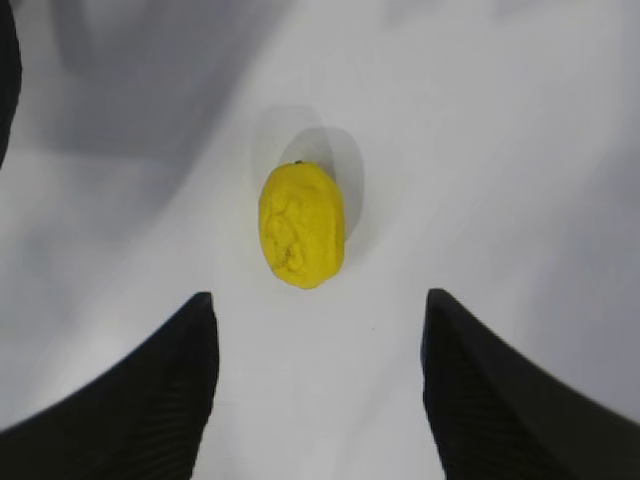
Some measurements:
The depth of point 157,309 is 29.2 cm.
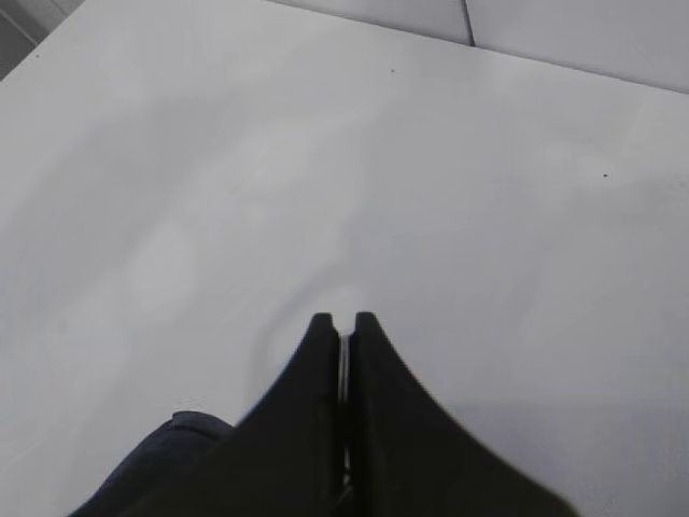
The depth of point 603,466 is 22.0 cm.
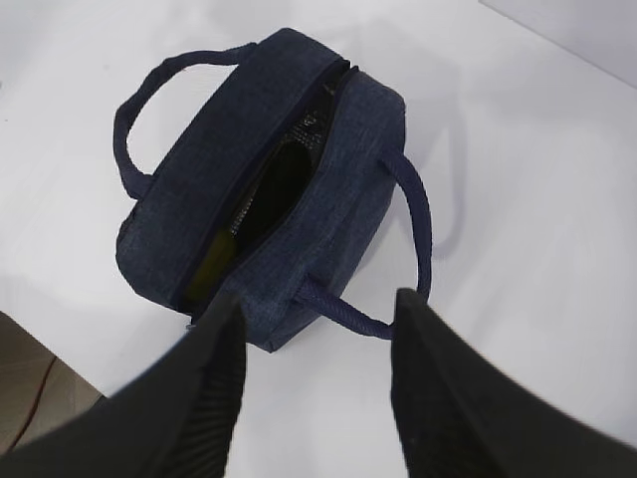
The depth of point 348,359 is 47.3 cm.
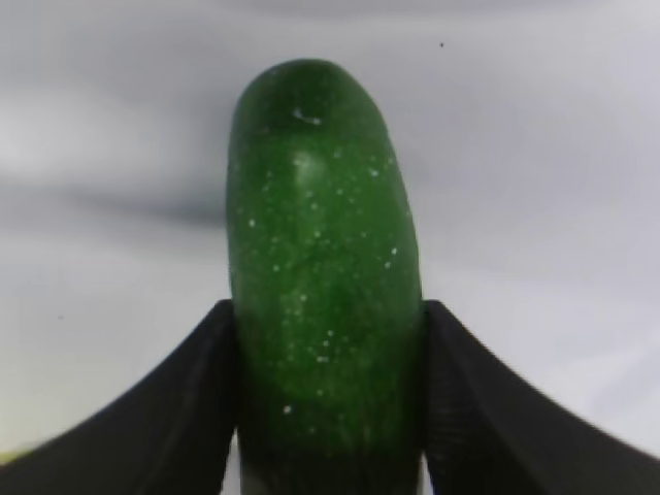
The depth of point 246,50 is 13.8 cm.
